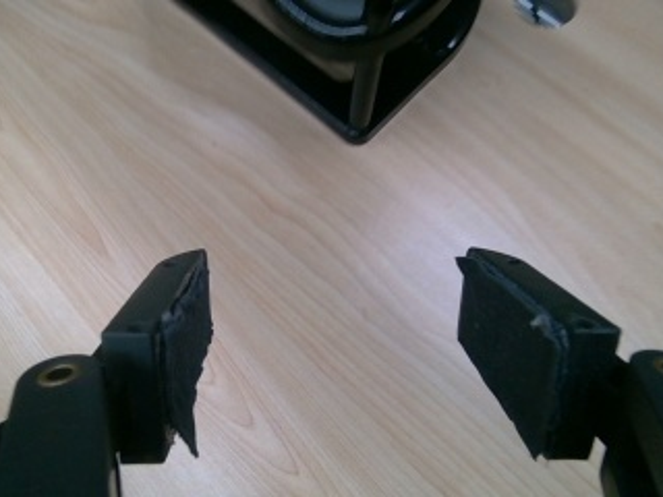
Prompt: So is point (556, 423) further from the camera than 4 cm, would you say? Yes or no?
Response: yes

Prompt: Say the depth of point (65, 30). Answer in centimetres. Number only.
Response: 36.2

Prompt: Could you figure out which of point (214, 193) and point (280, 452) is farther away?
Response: point (214, 193)

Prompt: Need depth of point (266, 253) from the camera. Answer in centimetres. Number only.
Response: 31.0

